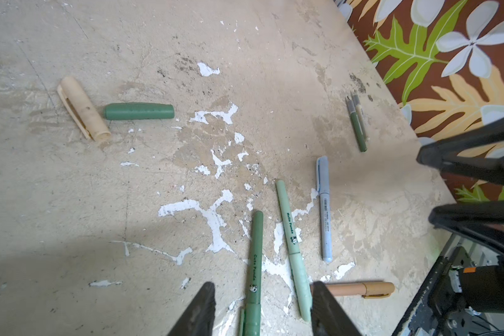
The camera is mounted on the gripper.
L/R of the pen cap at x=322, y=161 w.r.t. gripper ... Right.
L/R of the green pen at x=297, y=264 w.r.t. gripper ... Right.
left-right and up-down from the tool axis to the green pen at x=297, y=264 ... 3.7 cm to the right, then 8.7 cm down.
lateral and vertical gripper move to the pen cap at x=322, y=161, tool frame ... 8.8 cm to the right, then 3.1 cm down.
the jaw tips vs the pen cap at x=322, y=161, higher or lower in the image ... Lower.
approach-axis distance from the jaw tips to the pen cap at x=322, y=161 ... 21.7 cm.
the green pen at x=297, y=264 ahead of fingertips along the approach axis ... 9.5 cm.
